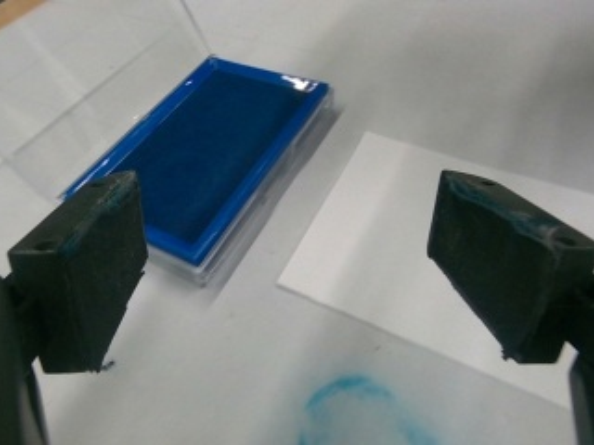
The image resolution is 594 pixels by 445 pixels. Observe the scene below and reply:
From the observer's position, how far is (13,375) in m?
0.05

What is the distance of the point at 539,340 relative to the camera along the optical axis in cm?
7.8

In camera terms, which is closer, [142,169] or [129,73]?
[142,169]

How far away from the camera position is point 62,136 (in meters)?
0.24

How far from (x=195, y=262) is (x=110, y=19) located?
0.923ft

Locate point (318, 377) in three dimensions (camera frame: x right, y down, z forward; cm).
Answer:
(0.8, 5.8, 15.0)

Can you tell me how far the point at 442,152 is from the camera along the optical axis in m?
0.22

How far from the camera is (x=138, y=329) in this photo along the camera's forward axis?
0.16 meters

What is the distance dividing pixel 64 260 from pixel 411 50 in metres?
0.27

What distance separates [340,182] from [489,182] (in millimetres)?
115

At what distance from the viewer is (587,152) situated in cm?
21.5

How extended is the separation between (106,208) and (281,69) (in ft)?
0.72

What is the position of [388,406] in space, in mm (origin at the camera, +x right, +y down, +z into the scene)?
(32, 65, 144)

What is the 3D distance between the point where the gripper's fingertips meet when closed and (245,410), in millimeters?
82

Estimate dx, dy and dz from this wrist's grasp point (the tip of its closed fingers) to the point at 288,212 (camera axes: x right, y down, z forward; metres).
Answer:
(-0.001, 0.000, 0.091)

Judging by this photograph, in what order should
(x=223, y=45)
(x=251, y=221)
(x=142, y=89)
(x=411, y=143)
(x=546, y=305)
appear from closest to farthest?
(x=546, y=305) → (x=251, y=221) → (x=411, y=143) → (x=142, y=89) → (x=223, y=45)

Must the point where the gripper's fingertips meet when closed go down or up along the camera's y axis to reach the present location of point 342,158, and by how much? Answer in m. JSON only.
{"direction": "up", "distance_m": 0.030}

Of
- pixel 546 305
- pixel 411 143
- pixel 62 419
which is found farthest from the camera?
pixel 411 143

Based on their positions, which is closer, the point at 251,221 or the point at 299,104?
the point at 251,221

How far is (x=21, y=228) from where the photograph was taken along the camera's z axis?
19.7cm

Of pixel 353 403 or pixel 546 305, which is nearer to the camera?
pixel 546 305

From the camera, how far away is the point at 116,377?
0.15 meters

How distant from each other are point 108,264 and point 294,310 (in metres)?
0.10

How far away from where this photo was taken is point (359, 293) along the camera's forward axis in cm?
17.1

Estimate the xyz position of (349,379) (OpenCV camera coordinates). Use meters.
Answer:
(0.019, 0.058, 0.150)

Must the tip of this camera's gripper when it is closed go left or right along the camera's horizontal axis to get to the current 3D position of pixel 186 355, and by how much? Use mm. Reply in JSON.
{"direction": "left", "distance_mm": 40}

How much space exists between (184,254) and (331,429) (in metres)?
0.09
